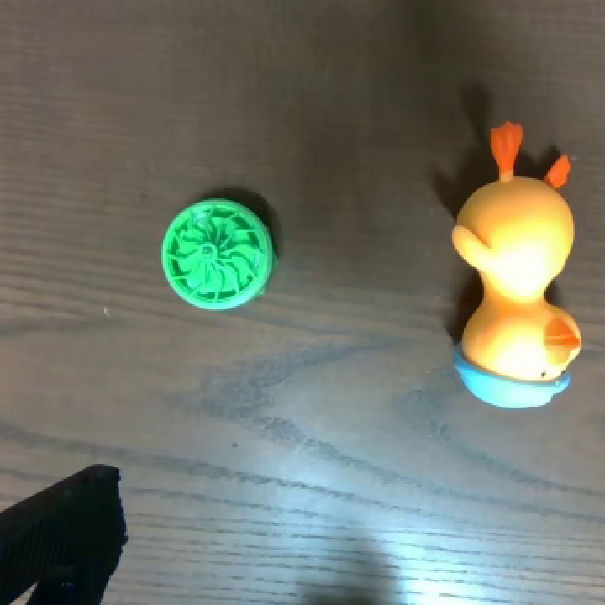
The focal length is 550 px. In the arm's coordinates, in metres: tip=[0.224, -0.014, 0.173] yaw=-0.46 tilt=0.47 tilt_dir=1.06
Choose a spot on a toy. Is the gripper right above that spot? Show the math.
Toy: at (518, 347)
Going straight down, the gripper lands at: (365, 374)
Gap right in the image ≈ 0.064 m
Gap up in the image ≈ 0.019 m
Image right, in the arm's axes = (cos(yaw), sin(yaw)) = (cos(-0.46), sin(-0.46)) = (0.896, -0.444)
Image up, in the arm's axes = (-sin(yaw), cos(yaw)) = (0.444, 0.896)
Move = gap right · image right + gap up · image up = 0.064 · (0.896, -0.444) + 0.019 · (0.444, 0.896) = (0.066, -0.011) m
New position = tip + move = (0.224, -0.014) + (0.066, -0.011) = (0.290, -0.025) m
Distance to move = √(0.066² + (-0.011)²) = 0.067 m
Lined up (within 0.02 m)? 0.067 ≥ 0.02, so no
